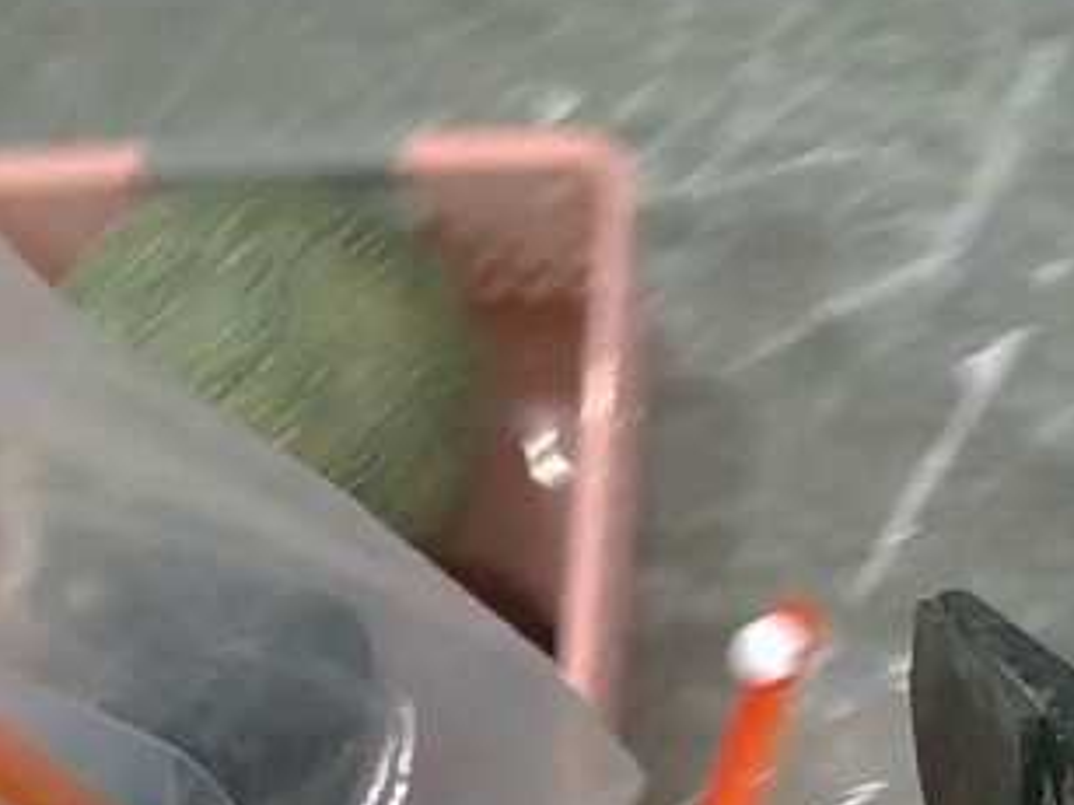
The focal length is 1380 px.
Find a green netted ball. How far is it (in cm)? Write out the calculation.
Position in the image: (295, 299)
Edge pixels: (153, 199), (481, 426)
Size in pixels = √((481 − 153)² + (426 − 199)²) = 399 px
Physical size ≈ 10.0 cm
Distance = focal length × physical size ÷ size in pixels = 1380 × 10.0 ÷ 399 = 34.6 cm
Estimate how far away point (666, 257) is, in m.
0.452
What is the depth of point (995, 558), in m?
0.396
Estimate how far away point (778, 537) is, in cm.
40.8
